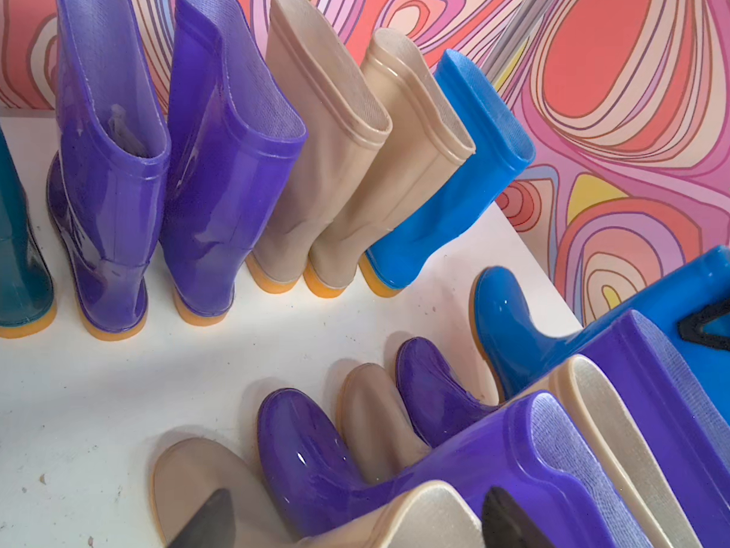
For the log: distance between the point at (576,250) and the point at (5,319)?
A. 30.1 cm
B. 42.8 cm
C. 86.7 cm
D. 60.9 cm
C
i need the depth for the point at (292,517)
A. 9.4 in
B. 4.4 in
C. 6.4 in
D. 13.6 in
D
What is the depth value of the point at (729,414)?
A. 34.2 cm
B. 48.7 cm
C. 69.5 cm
A
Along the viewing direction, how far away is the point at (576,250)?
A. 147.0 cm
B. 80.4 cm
B
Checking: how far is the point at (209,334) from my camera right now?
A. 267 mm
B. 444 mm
B
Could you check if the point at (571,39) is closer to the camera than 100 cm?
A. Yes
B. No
A
